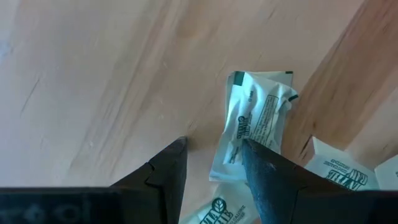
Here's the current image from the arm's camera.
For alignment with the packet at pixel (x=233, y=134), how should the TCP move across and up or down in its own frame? 6mm to the right, then 13mm up
